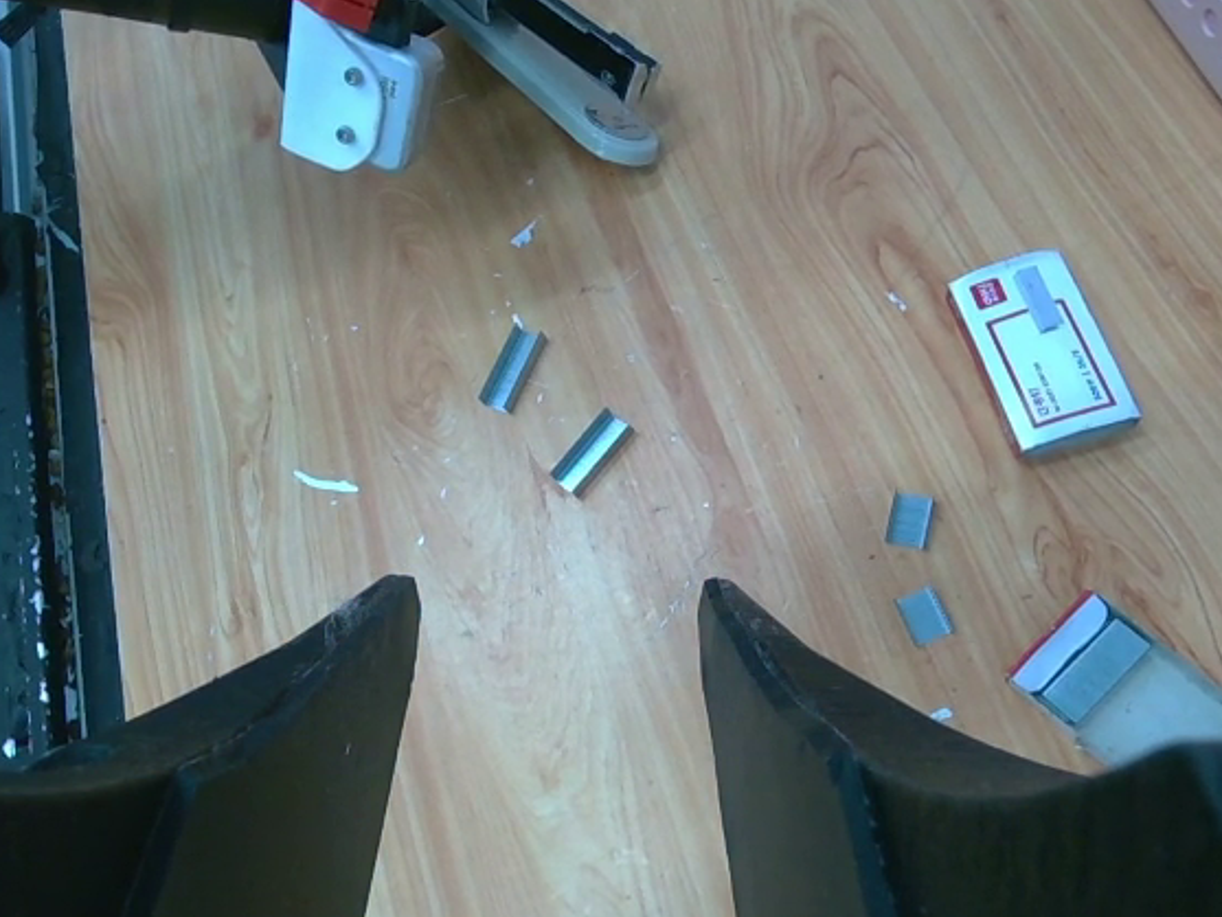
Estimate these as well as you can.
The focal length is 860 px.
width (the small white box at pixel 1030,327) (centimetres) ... 4
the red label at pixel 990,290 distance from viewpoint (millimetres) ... 300
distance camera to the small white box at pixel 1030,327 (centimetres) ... 29
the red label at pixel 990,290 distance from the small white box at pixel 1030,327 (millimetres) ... 20
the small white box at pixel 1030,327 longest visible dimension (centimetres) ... 7
